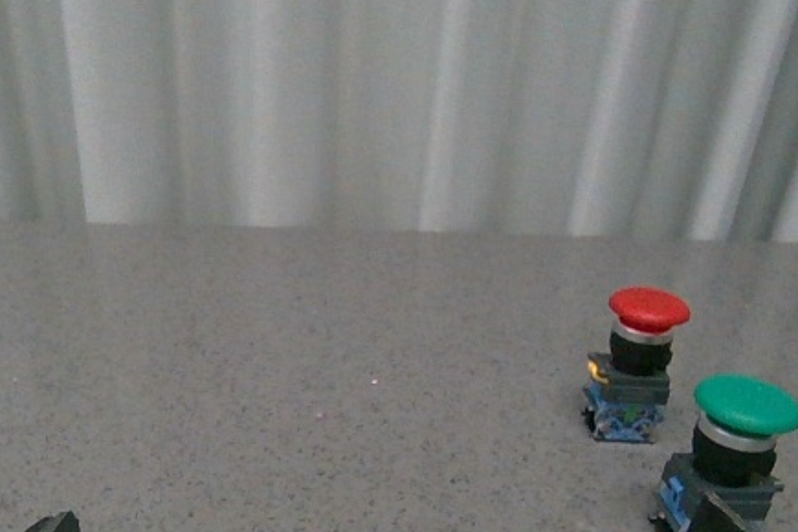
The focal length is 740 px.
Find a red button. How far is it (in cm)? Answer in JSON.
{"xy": [644, 309], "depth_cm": 35.1}
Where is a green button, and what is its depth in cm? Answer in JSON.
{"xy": [742, 402], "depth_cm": 27.6}
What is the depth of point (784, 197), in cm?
67.6
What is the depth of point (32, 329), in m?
0.496
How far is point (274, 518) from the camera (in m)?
0.327
